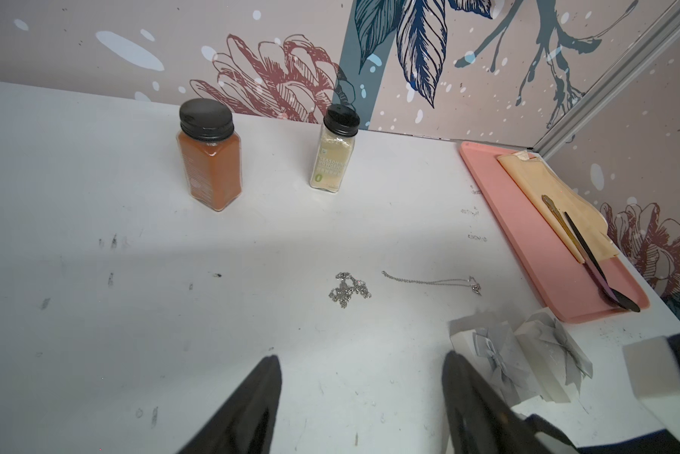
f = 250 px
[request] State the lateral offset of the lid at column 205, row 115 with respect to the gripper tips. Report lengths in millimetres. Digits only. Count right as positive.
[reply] -139
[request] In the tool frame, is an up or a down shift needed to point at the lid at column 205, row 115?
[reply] up
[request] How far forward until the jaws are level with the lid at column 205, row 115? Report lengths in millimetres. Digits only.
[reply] 181
